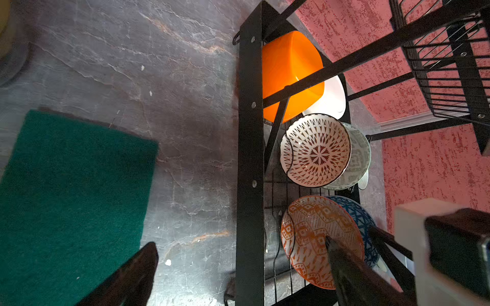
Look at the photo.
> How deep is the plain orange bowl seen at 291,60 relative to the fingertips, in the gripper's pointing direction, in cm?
17.9 cm
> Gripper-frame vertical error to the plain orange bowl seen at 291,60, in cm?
Up by 8.7 cm
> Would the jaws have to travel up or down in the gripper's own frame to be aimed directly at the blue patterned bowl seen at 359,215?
Down
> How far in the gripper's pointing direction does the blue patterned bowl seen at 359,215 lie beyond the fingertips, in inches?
5.0 in
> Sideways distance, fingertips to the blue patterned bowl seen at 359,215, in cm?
Right by 17.7 cm
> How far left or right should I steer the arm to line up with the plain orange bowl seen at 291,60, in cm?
Right by 6.4 cm
